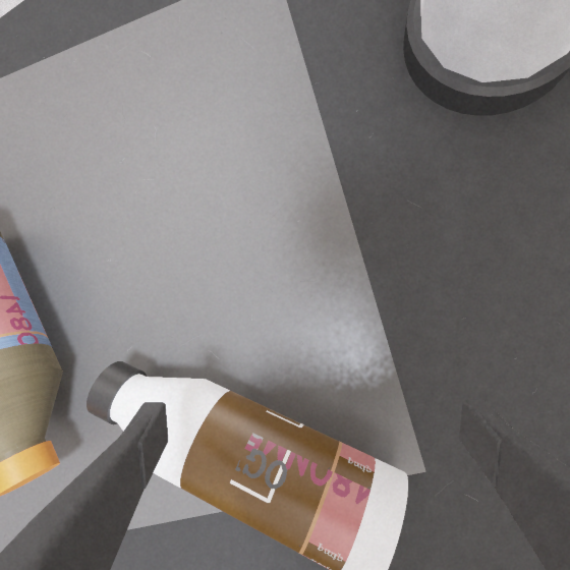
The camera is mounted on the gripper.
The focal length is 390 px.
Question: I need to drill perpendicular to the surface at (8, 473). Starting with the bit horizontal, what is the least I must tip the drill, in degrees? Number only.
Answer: 70

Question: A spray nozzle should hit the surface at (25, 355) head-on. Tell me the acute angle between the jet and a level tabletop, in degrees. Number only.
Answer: 12

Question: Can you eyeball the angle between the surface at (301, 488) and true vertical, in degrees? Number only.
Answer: 70

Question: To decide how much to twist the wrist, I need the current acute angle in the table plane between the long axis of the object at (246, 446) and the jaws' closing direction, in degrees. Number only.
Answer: 22

